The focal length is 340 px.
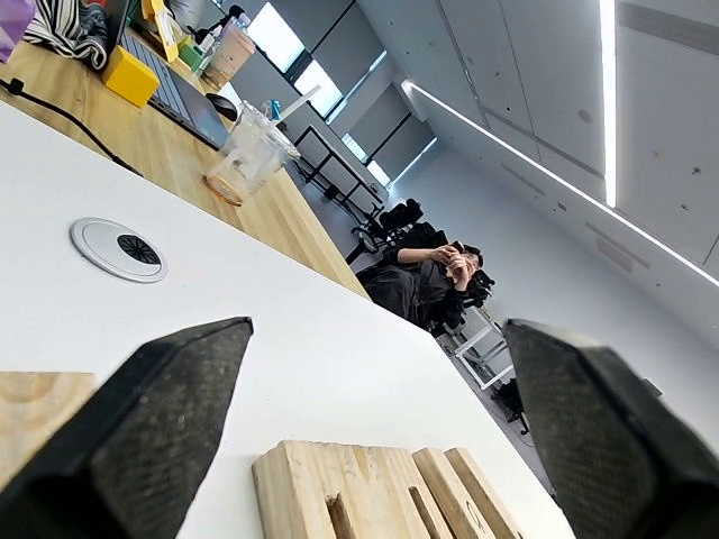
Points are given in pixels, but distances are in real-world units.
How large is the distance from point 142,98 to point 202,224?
28.8 centimetres

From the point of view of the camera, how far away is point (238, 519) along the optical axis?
176 mm

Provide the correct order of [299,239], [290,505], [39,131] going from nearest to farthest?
[290,505]
[39,131]
[299,239]

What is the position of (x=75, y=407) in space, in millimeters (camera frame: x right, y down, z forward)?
(-122, 46, 141)

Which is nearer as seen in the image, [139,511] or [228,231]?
[139,511]

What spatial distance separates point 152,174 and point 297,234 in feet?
0.942

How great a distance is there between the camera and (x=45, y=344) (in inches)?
6.58

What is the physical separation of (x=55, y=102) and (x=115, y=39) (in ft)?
0.720

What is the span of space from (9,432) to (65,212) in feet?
0.587

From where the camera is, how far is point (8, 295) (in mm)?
168

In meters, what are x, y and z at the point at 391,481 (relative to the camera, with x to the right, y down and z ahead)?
(0.016, 0.137, 0.253)

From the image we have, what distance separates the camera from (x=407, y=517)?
23.5cm

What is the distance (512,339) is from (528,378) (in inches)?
0.47

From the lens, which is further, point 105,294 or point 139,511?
point 105,294

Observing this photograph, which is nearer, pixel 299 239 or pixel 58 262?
pixel 58 262

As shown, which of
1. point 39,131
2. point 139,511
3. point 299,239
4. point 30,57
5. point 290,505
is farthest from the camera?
point 299,239

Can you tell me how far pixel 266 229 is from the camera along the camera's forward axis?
0.569 meters

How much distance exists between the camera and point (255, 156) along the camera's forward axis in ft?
1.632

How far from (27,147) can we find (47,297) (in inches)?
5.83

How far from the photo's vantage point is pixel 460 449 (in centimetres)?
35.8

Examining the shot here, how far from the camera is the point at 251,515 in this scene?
0.599ft

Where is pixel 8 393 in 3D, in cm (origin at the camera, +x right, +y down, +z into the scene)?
(-13.6, 3.7, 12.6)

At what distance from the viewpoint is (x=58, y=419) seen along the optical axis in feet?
0.434
